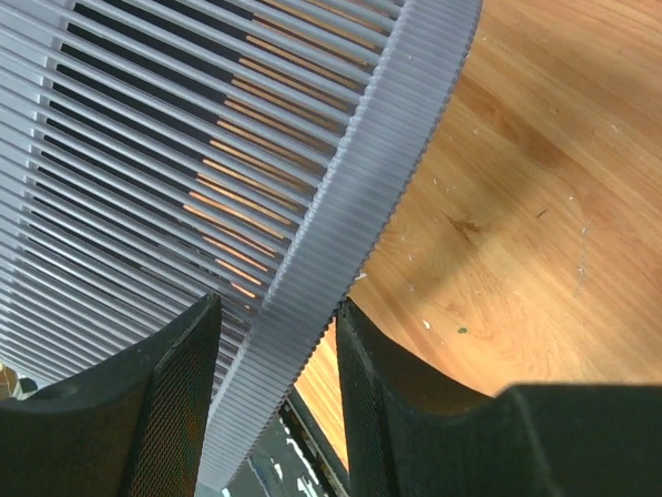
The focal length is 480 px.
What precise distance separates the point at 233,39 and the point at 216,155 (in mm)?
31

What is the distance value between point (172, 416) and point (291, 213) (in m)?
0.069

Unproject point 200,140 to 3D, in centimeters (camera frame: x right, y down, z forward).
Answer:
(-3.8, -3.1, 13.5)

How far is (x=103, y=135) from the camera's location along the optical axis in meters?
0.135

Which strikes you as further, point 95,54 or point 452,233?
point 452,233

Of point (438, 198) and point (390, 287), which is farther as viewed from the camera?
point (390, 287)

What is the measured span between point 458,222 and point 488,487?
28.6 centimetres

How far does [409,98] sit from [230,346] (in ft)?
0.309

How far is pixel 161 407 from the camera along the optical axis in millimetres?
78

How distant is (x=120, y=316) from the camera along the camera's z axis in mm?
160

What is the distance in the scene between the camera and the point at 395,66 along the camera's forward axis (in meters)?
0.127

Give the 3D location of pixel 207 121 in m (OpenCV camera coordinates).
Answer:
(-0.035, -0.036, 0.133)

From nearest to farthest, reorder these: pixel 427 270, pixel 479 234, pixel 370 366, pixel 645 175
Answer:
pixel 370 366 < pixel 645 175 < pixel 479 234 < pixel 427 270

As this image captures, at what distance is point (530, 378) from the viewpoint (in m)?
0.291

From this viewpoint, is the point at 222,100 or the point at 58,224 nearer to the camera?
the point at 222,100

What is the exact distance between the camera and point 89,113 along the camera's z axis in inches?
5.21

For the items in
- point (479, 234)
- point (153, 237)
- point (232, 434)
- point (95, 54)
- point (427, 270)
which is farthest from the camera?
point (427, 270)

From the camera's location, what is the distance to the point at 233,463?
174mm

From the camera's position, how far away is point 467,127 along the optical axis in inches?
12.10

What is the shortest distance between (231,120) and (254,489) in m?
0.415

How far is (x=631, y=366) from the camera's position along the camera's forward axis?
25.9 centimetres

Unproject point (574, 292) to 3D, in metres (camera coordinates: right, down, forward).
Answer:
(0.135, 0.024, 0.274)

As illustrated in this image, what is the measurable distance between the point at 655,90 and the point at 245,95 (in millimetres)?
223
